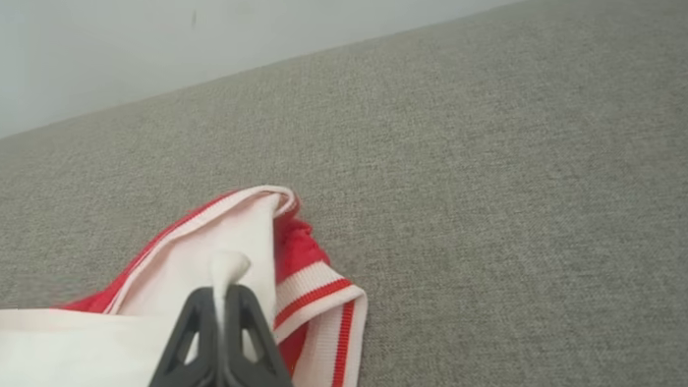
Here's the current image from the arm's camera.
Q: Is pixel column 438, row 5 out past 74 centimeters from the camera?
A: no
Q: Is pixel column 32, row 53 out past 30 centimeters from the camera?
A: yes
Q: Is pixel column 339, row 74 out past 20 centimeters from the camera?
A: yes
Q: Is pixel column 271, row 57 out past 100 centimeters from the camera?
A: no
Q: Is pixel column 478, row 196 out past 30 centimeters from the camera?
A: no
